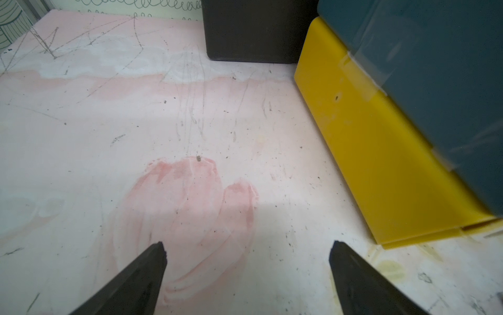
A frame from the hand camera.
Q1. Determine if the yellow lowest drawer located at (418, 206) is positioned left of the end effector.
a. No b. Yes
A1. a

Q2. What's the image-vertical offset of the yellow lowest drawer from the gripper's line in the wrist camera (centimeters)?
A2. up 0.9 cm

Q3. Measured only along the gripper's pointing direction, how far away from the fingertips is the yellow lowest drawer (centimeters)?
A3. 2.3 cm

